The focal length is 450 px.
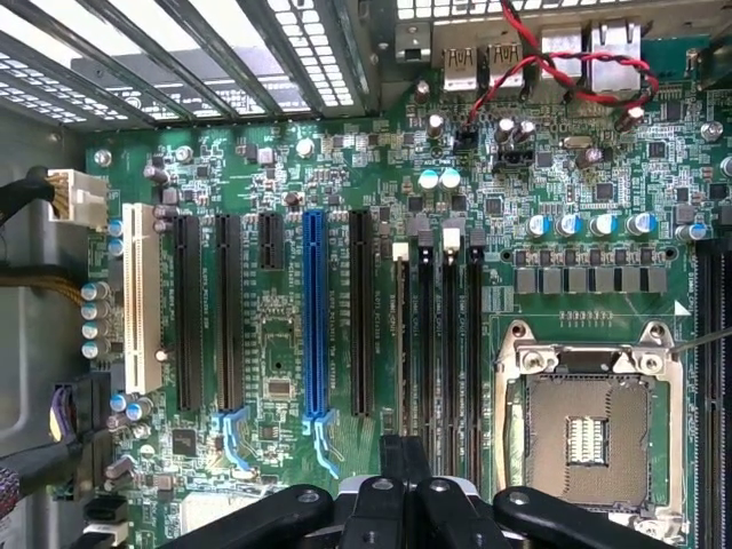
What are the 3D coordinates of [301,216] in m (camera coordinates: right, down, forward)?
(-0.029, -0.029, 0.205)

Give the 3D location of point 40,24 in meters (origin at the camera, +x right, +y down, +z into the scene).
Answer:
(-0.092, -0.072, 0.126)

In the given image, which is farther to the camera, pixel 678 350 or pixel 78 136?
pixel 78 136

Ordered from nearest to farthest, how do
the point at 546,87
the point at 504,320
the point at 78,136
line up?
the point at 546,87 < the point at 504,320 < the point at 78,136

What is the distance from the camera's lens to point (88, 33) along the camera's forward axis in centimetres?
13.3

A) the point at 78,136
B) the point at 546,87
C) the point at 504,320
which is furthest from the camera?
the point at 78,136

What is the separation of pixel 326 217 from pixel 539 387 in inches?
4.69

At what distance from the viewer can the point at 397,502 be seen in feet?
0.297

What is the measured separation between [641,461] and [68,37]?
0.852ft

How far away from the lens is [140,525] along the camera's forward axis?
218 millimetres

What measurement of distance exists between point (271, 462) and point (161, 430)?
0.056 meters

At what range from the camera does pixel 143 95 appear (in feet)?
0.594

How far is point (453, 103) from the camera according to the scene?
0.643ft

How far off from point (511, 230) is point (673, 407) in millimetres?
100

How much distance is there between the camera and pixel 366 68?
0.165m

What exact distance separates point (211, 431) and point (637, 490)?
0.626ft

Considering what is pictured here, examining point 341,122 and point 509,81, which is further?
point 341,122

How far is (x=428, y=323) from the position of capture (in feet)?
0.645

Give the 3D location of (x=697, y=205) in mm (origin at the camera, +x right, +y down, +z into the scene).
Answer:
(138, -31, 185)

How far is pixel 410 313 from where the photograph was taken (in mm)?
198

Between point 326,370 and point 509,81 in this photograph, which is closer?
point 509,81

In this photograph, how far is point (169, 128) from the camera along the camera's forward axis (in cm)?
21.6

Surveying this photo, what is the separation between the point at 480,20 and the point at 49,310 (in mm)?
219
